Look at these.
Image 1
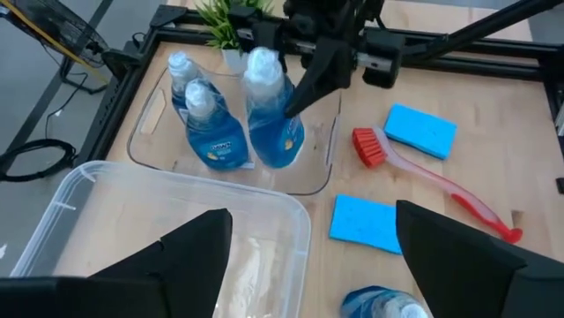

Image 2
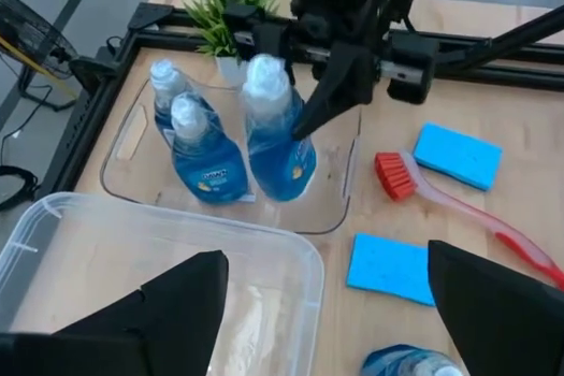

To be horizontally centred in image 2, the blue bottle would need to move left.
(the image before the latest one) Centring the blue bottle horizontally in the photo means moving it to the left.
